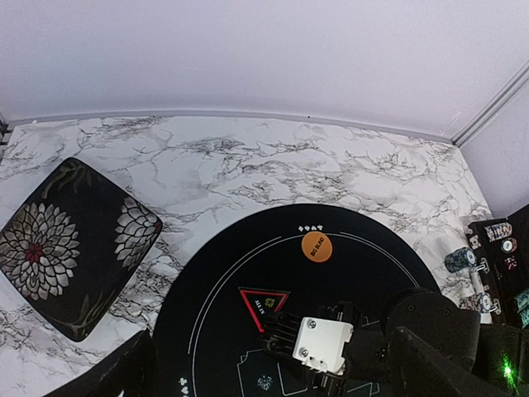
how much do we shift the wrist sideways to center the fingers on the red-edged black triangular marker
left by 0.4 inches
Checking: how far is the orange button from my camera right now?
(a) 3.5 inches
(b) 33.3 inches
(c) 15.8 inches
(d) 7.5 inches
(c) 15.8 inches
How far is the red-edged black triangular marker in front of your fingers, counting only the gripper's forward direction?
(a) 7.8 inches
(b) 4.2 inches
(a) 7.8 inches
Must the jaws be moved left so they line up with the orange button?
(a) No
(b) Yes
(a) No
